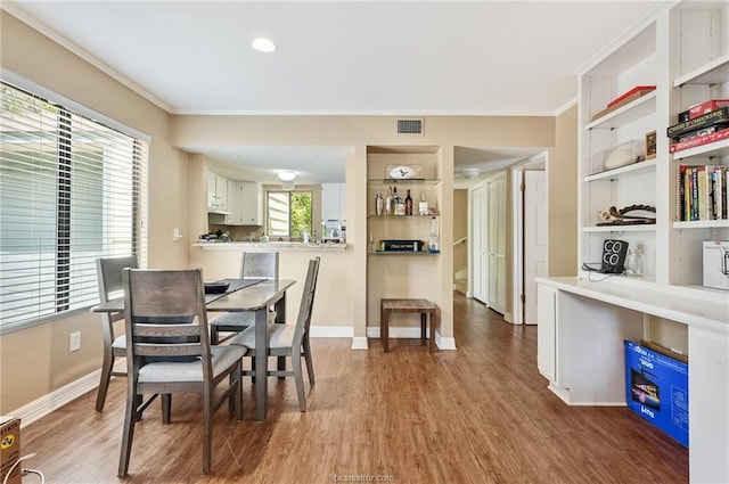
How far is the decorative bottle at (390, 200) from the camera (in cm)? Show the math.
Edges: (389, 186), (389, 215)
True span ~ 33.1 cm
Apparent span = 215 - 186 = 29 px
Focal length ~ 330 px
Depth = focal length * true span / apparent span = 330 * 33.1 / 29 = 376.7 cm
